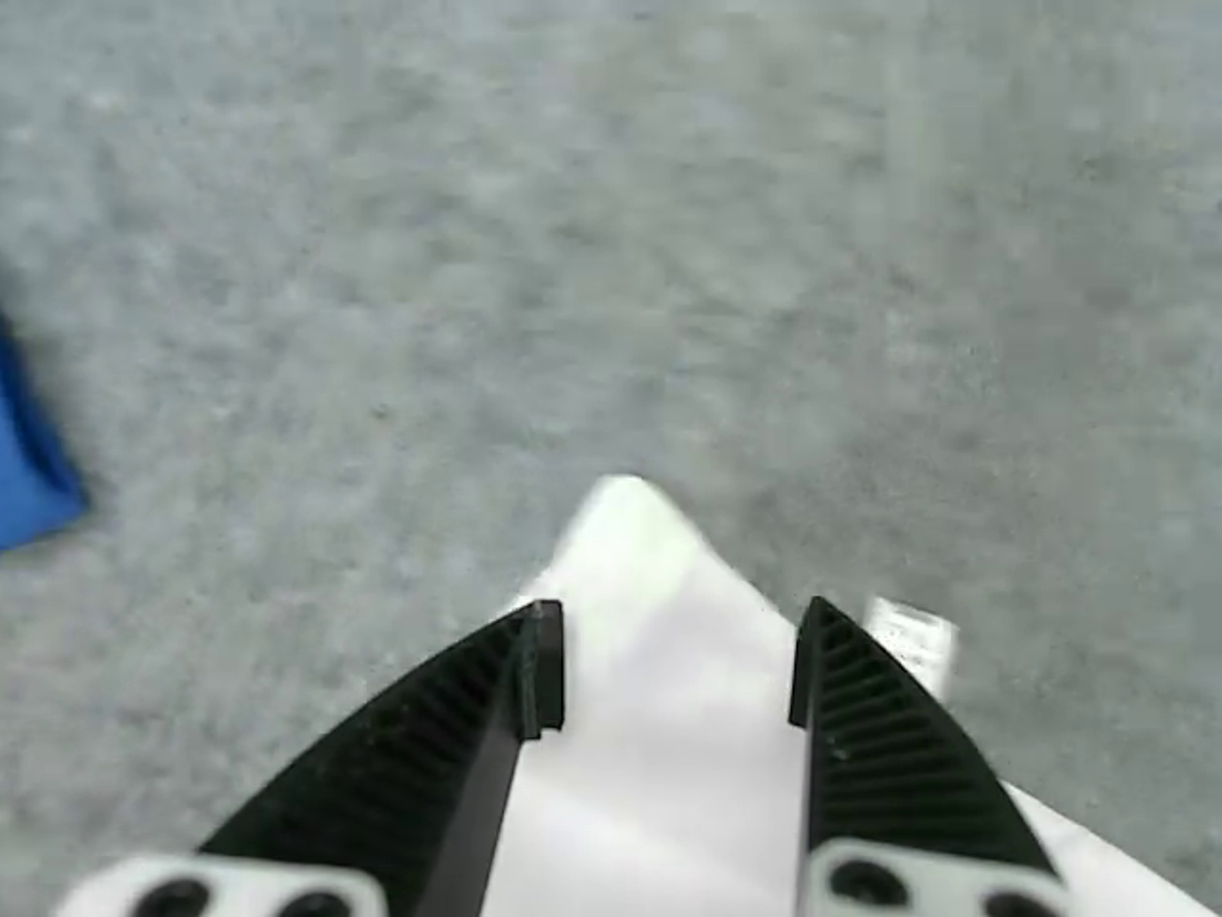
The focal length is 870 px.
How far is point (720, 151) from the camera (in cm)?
13.7
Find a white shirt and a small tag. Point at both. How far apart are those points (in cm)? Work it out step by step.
White shirt: at (640, 554), depth: about 14.1 cm
Small tag: at (909, 640), depth: about 14.9 cm
Gap in the image plane: about 4.9 cm
Depth gap = 14.9 - 14.1 = 0.8 cm
Total distance = sqrt(gap in the image plane^2 + depth gap^2) = sqrt(4.9^2 + 0.8^2) = 5.0 cm
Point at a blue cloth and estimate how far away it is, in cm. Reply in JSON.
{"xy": [29, 478], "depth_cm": 12.4}
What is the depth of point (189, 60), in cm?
12.8
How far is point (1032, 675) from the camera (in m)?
0.152
